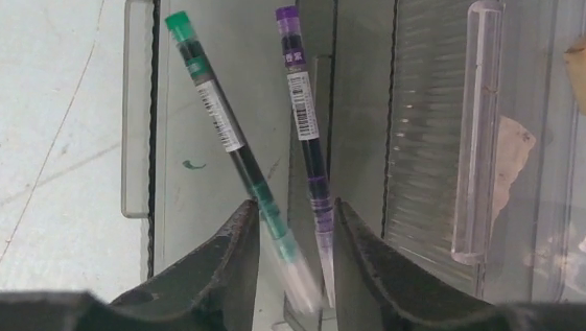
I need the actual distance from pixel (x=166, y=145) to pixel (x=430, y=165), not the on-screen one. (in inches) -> 6.0 inches
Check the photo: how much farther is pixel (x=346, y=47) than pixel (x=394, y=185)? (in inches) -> 1.6 inches
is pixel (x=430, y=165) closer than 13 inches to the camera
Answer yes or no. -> yes
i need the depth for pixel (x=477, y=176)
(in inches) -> 4.7 inches
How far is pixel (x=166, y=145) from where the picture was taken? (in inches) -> 9.7 inches
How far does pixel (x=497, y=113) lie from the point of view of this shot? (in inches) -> 4.7 inches
